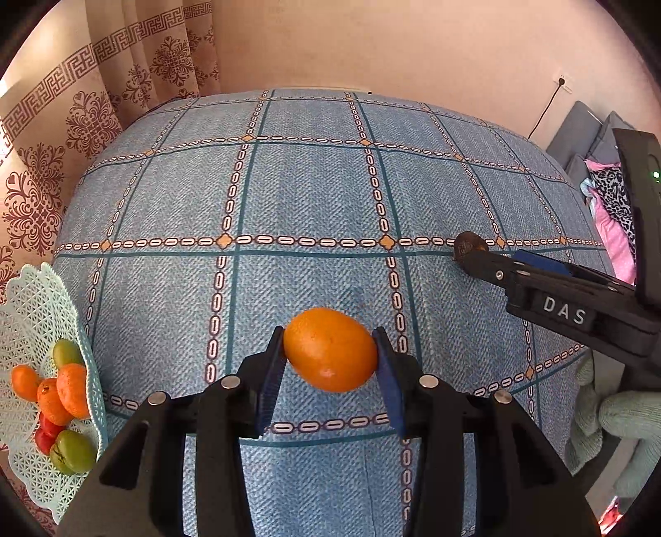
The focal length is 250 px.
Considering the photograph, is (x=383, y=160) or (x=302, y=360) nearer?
(x=302, y=360)

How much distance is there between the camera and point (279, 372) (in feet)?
0.32

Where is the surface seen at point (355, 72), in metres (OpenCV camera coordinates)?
(0.106, -0.745, 0.735)

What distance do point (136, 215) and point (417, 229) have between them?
0.840 ft

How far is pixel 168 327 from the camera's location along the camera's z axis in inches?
5.91

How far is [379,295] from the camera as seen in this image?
17.9 centimetres

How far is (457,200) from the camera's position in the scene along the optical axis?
0.23 metres

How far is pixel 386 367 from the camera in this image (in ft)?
0.30

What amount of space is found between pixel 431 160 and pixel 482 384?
0.778ft

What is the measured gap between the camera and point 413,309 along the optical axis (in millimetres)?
177

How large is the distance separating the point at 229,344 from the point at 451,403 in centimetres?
13.3

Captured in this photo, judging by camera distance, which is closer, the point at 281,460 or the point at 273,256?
the point at 281,460

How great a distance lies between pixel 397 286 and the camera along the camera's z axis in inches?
7.20

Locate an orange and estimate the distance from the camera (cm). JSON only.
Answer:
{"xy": [330, 349], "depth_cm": 9.8}

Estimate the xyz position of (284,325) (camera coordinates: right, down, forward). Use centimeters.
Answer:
(-2.8, 3.5, 16.1)

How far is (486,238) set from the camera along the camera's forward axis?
0.21m

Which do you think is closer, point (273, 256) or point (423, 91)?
point (273, 256)

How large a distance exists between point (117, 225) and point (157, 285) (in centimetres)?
9.0

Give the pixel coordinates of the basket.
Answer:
(28, 301)
